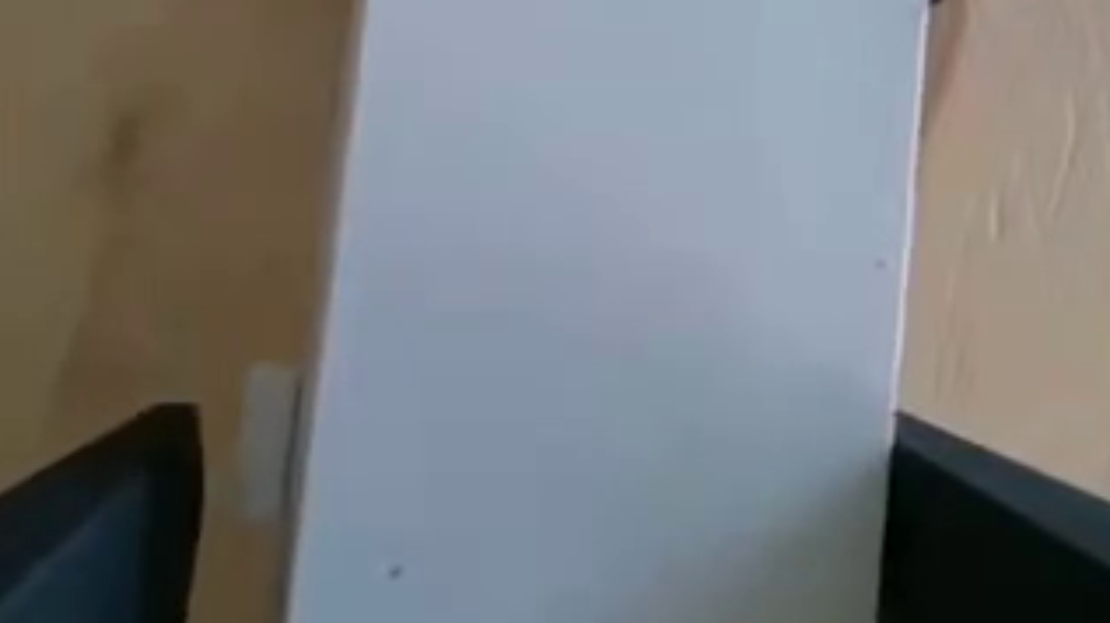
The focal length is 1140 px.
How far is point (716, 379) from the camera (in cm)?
8.6
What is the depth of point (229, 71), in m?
0.143
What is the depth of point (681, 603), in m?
0.084
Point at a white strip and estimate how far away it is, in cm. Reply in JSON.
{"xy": [583, 610], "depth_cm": 8.3}
